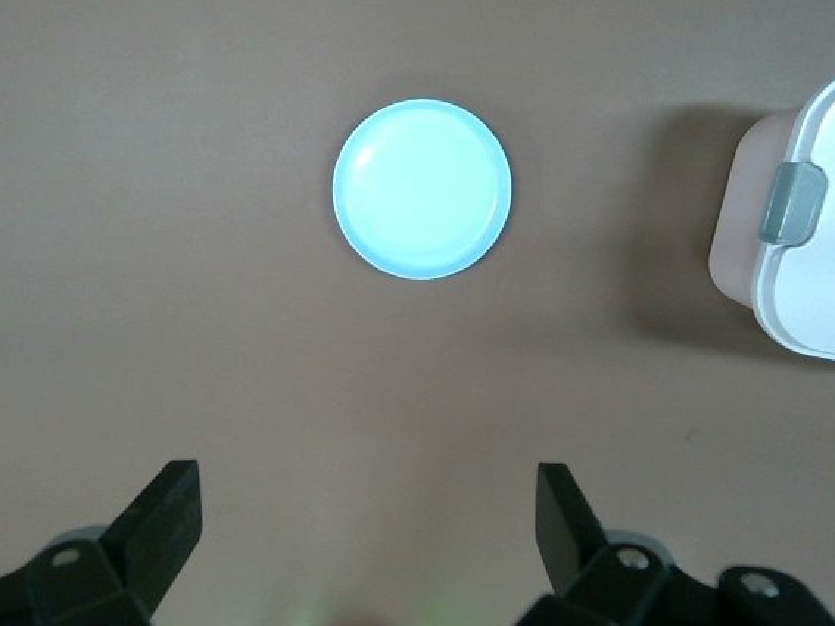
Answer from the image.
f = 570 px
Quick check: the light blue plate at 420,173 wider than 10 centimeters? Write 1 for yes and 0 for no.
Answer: 1
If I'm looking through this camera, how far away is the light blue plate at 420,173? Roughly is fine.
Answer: 60 centimeters
